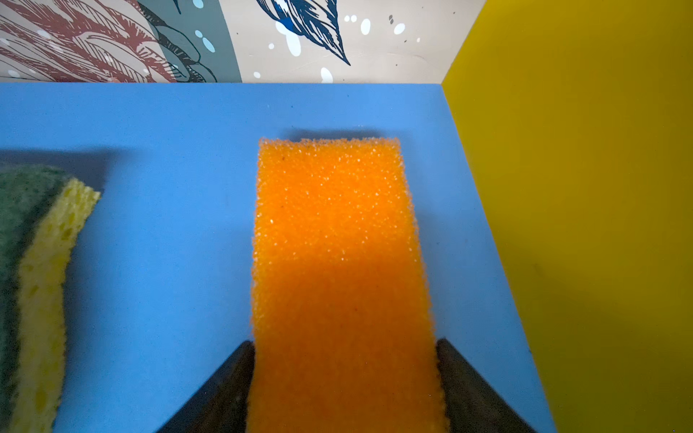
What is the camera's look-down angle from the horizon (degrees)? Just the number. 67
